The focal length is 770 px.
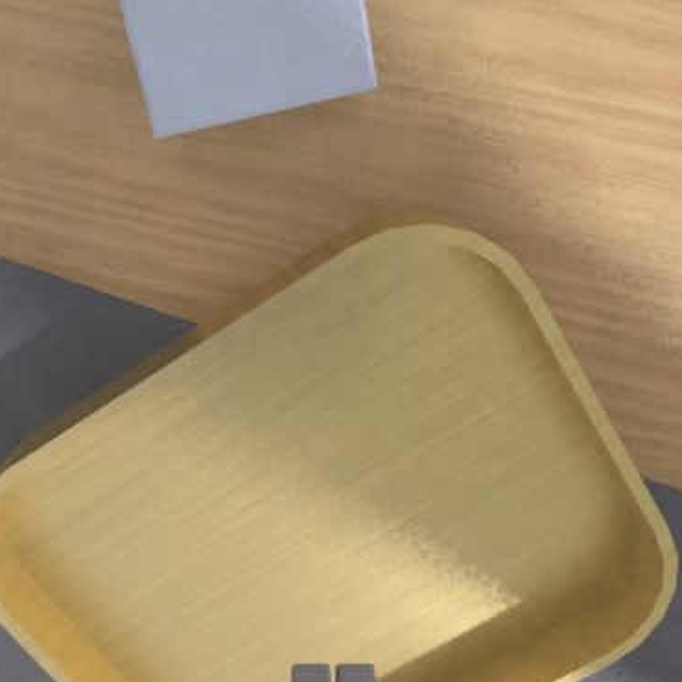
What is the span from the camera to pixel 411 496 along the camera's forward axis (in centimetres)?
23.6

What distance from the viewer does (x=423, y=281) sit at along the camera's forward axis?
0.216 metres

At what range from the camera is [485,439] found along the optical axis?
0.232 meters

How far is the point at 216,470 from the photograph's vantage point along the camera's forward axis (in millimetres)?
227

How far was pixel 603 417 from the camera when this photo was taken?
211mm

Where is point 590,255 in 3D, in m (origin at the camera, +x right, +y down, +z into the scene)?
(0.070, -0.024, 0.225)

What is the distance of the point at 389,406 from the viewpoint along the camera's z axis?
0.226 meters

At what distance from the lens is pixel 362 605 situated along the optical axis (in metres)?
0.245

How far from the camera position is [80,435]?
7.79 inches

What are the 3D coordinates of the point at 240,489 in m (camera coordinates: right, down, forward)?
(-0.030, 0.045, 0.229)
